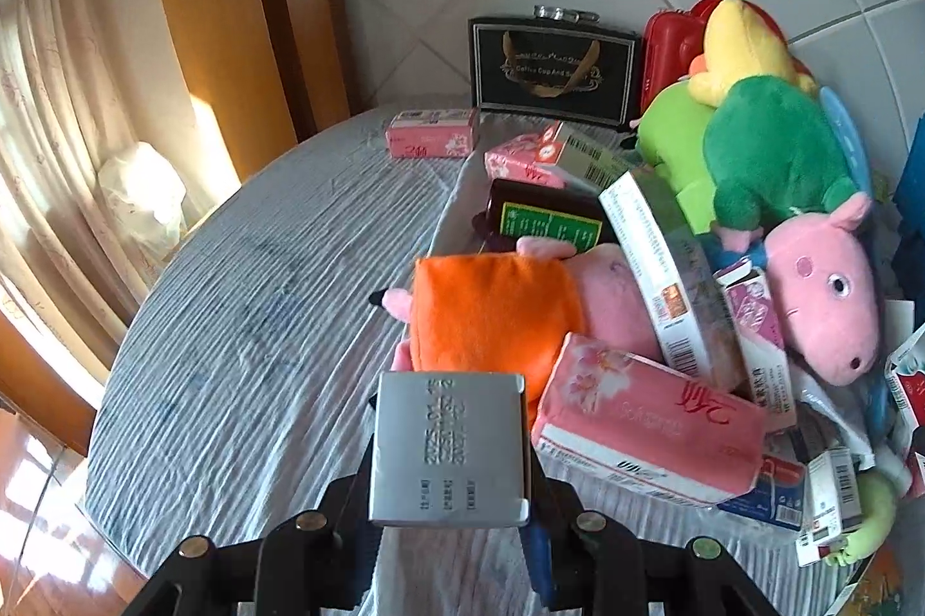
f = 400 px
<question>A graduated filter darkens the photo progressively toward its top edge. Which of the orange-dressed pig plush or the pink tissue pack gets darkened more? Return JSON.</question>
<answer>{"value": "the orange-dressed pig plush"}</answer>
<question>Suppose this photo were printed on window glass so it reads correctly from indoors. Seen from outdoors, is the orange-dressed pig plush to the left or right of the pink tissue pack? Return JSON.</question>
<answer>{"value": "right"}</answer>
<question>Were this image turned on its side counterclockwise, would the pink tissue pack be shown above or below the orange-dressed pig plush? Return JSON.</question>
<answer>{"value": "above"}</answer>
